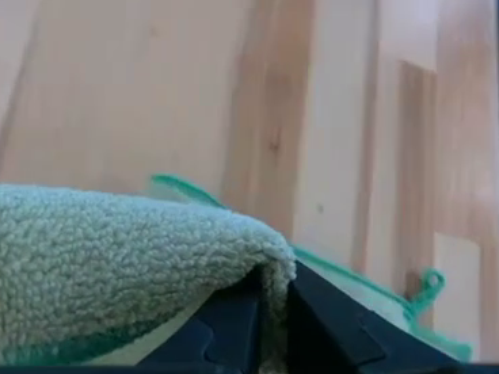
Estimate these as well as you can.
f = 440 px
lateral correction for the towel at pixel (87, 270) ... left
